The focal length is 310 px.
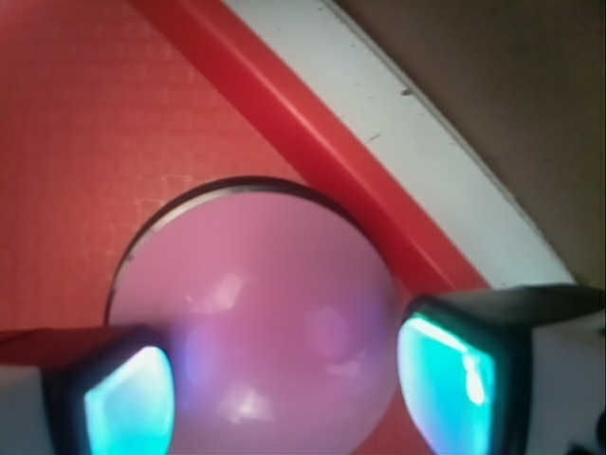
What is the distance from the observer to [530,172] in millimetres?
106

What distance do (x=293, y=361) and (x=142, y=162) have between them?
0.256 ft

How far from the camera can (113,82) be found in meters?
0.10

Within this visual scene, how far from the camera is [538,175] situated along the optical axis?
0.10 m

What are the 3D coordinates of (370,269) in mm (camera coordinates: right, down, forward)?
(19, 9, 73)

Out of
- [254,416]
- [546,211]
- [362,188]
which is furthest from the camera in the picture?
[546,211]

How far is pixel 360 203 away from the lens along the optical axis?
0.314 feet

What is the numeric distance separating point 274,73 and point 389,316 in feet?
0.24

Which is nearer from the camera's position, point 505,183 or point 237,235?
point 237,235

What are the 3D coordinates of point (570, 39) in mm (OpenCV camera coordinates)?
(71, -49, 68)

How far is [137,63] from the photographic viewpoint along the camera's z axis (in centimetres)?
10.2

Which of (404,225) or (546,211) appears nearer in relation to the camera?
(404,225)

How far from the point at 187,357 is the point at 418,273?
7.3cm

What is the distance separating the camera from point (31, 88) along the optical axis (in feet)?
0.32

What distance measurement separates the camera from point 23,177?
95 mm

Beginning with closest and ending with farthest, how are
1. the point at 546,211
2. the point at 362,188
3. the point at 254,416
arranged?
1. the point at 254,416
2. the point at 362,188
3. the point at 546,211

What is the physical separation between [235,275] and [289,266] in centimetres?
1.2

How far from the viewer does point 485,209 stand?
0.12m

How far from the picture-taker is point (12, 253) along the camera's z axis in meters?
0.09

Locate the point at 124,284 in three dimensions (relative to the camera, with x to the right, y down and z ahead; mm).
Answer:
(-37, 12, 69)

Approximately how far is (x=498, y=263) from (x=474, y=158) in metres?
0.04

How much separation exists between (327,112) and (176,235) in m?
0.06

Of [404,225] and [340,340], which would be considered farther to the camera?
[404,225]
